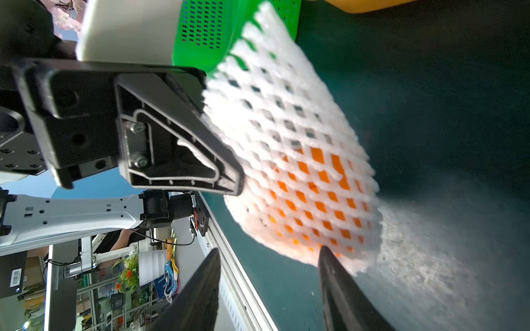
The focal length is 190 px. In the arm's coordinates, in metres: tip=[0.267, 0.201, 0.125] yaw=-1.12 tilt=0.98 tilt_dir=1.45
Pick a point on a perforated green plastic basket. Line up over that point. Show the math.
Perforated green plastic basket: pixel (212, 21)
Where the gripper would land: (290, 251)
Gap right in the image ≈ -0.275 m
Gap up in the image ≈ 0.297 m
Image right, in the arm's axes = (cos(yaw), sin(yaw)) = (cos(-1.12), sin(-1.12)) = (0.436, -0.900)
Image up, in the arm's axes = (-sin(yaw), cos(yaw)) = (0.900, 0.436)
Move = gap right × image right + gap up × image up = -0.275 × (0.436, -0.900) + 0.297 × (0.900, 0.436) = (0.147, 0.377) m
New position = tip + move = (0.267, 0.201) + (0.147, 0.377) = (0.414, 0.578) m
Distance to move = √(0.147² + 0.377²) = 0.405 m
Lined up to begin with (within 0.02 m)? 0.405 ≥ 0.02, so no
